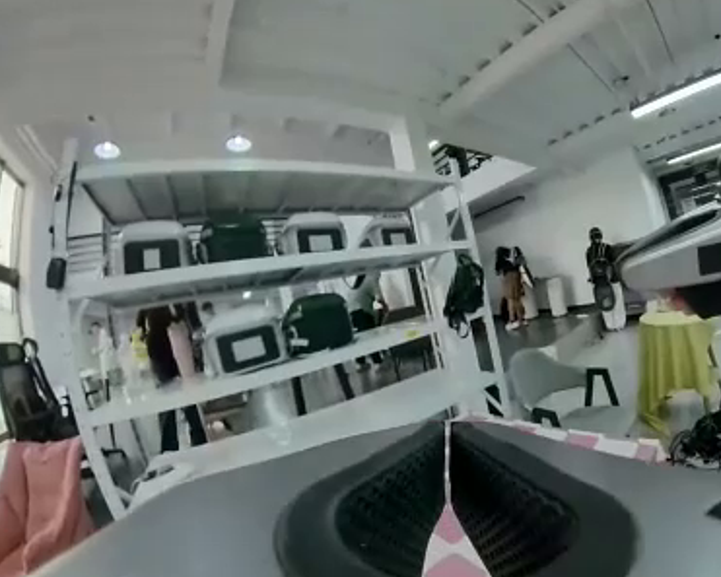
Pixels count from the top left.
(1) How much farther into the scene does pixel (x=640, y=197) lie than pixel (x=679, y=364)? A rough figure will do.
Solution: ~204 cm
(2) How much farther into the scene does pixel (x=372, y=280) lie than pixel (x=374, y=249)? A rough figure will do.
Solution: ~304 cm
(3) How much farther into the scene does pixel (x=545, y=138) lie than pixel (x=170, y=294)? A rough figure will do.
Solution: ~160 cm
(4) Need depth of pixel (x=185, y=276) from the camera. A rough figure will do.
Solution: ~105 cm
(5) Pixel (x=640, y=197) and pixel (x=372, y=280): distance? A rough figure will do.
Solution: ~440 cm
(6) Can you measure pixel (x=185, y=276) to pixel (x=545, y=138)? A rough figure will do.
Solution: ~412 cm
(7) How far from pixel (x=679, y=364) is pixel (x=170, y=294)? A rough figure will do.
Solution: ~272 cm
